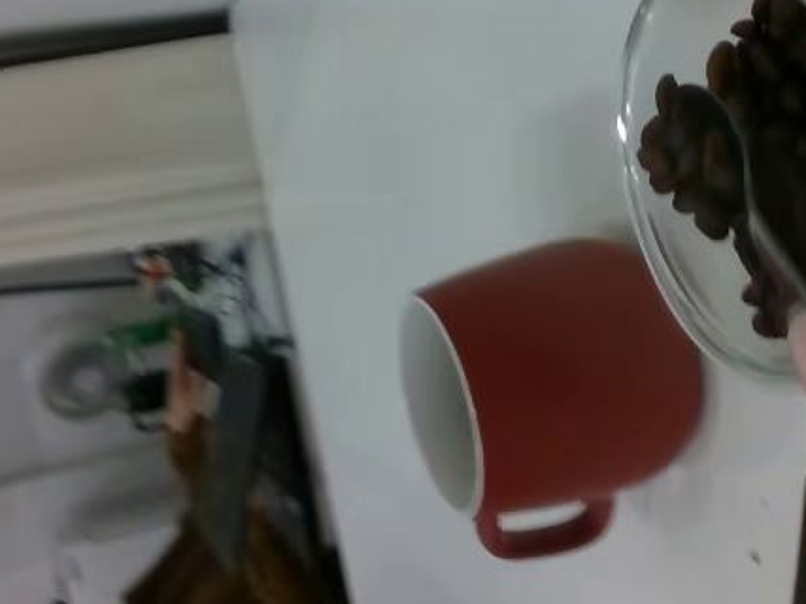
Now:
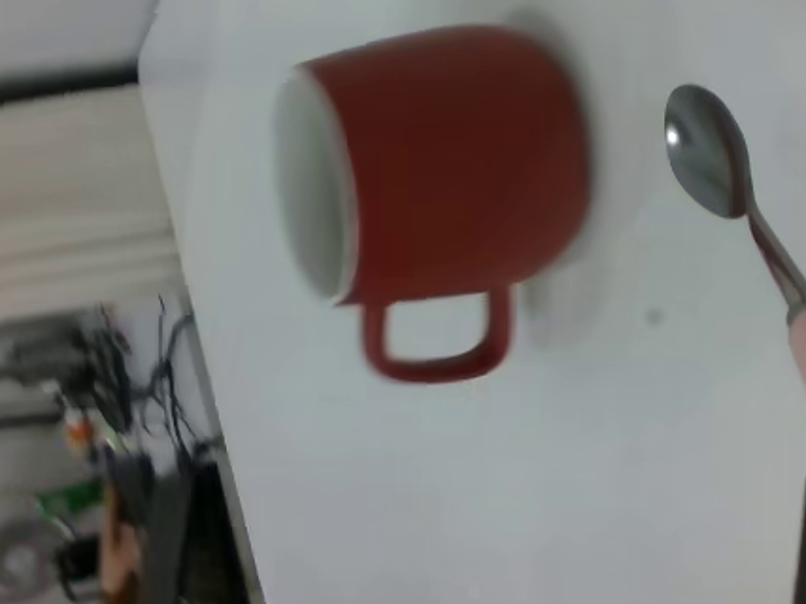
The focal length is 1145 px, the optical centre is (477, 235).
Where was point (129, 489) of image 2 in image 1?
[198, 342]
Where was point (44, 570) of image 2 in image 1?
[111, 395]
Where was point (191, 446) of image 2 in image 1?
[264, 337]
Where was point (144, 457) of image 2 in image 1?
[213, 319]
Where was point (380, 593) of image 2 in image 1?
[453, 597]
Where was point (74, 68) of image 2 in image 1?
[166, 16]
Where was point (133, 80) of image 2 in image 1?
[224, 30]
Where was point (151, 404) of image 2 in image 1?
[223, 283]
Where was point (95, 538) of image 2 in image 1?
[162, 375]
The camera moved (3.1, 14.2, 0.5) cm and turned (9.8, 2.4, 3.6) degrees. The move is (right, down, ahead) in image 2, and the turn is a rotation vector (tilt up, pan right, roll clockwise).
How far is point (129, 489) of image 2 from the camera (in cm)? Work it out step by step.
Match in image 1: (198, 342)
Lens distortion: small
Corrected for the turn = (198, 342) rotated by (-9.8, -2.4, -3.6) degrees = (150, 567)
Shift in y = 567 - 489 = 78 px
Pixels from centre = 567 - 235 = 332 px
Depth = (focal length · move down - pixels from centre · move ahead) / shift = (1145 · 14.2 - 332 · 0.5) / 78 = (16259 - 166) / 78 = 16093 / 78 = 206.3 cm
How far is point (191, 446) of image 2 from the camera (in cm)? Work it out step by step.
Match in image 1: (264, 337)
Lens distortion: small
Corrected for the turn = (264, 337) rotated by (-9.8, -2.4, -3.6) degrees = (220, 557)
Shift in y = 557 - 446 = 111 px
Pixels from centre = 557 - 235 = 322 px
Depth = (focal length · move down - pixels from centre · move ahead) / shift = (1145 · 14.2 - 322 · 0.5) / 111 = (16259 - 161) / 111 = 16098 / 111 = 145.0 cm
